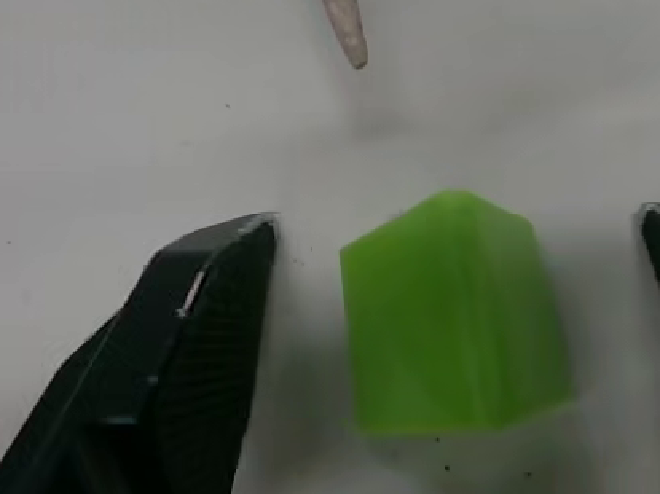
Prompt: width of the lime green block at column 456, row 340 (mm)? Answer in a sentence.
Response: The width across the lime green block at column 456, row 340 works out to 32 millimetres.

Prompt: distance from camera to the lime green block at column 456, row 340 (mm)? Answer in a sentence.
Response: The image puts the lime green block at column 456, row 340 at a depth of 76 millimetres.

